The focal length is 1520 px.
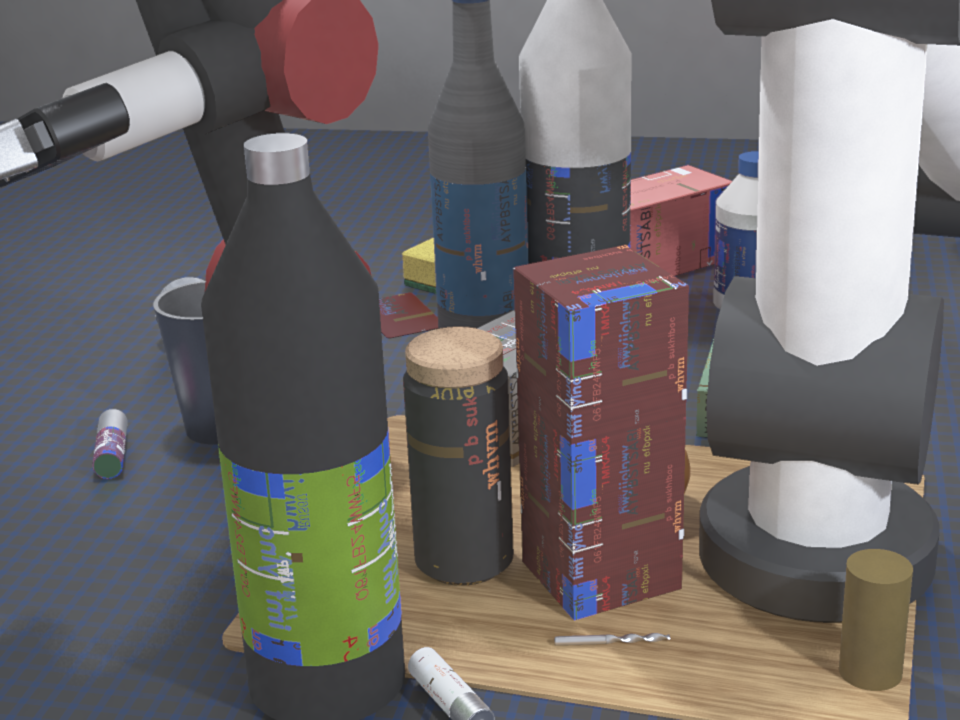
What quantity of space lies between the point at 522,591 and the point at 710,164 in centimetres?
86.2

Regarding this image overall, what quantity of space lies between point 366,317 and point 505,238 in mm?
468

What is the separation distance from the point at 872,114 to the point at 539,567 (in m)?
0.339

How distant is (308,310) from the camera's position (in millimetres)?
721

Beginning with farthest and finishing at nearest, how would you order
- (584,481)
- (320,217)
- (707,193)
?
1. (707,193)
2. (584,481)
3. (320,217)

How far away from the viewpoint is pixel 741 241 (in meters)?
1.273

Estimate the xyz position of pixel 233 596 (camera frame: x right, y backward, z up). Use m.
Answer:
(-0.152, -0.940, -0.146)

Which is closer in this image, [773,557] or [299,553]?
[299,553]

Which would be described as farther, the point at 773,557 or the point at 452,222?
the point at 452,222

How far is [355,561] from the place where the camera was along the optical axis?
2.568ft

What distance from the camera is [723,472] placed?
3.448 feet

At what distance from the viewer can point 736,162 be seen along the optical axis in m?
1.682

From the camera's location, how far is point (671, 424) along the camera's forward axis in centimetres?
87.1

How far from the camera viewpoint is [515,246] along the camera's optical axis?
3.962 ft

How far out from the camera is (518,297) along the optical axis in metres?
0.875

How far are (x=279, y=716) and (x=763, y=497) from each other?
31.0cm

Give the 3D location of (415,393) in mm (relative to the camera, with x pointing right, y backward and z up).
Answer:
(-37, -885, -19)
